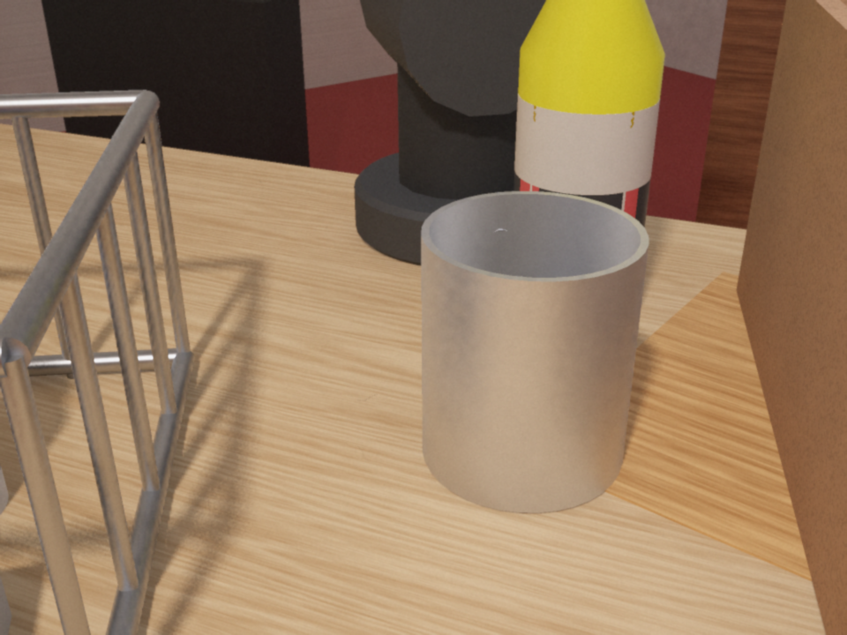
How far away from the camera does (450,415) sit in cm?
36.4

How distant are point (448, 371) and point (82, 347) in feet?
0.448

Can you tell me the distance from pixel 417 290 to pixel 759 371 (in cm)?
19.1

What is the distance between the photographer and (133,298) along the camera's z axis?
1.750 ft

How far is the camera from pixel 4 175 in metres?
0.712

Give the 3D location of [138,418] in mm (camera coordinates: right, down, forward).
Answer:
(-105, 37, 349)

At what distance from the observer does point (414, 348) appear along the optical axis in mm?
483

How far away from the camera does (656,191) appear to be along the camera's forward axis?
2.936 m

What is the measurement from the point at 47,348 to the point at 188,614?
21.3cm

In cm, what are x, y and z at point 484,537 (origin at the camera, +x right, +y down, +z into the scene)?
(2.3, 8.4, 35.8)

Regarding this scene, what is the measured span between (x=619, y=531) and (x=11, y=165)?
0.578m

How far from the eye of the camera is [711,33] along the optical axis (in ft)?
13.417

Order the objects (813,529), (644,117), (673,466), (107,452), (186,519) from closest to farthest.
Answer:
1. (107,452)
2. (813,529)
3. (186,519)
4. (673,466)
5. (644,117)

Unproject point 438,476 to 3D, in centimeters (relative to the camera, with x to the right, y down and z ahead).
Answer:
(0.6, 6.5, 38.5)

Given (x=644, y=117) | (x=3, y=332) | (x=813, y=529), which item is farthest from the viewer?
(x=644, y=117)

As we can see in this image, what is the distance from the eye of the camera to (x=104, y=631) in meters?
0.318

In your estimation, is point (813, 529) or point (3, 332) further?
point (813, 529)

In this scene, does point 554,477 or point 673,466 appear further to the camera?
point 673,466

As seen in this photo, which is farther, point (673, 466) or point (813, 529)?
point (673, 466)

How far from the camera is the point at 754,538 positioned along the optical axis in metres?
0.356

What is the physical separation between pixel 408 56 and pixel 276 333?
164mm

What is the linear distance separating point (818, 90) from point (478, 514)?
8.66 inches

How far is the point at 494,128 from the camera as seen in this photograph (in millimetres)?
553
